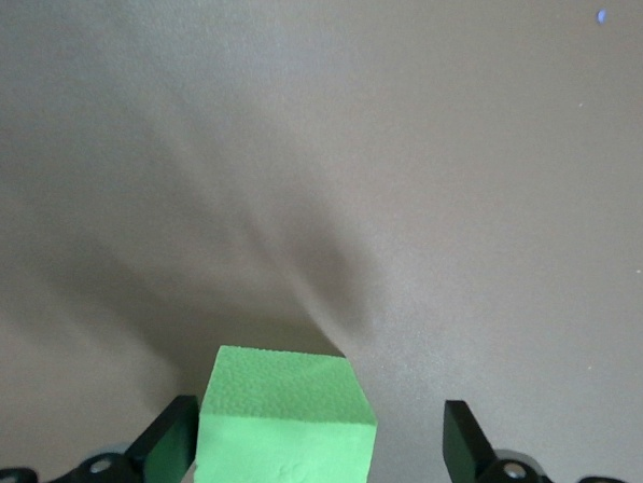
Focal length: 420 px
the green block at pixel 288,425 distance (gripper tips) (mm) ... 34
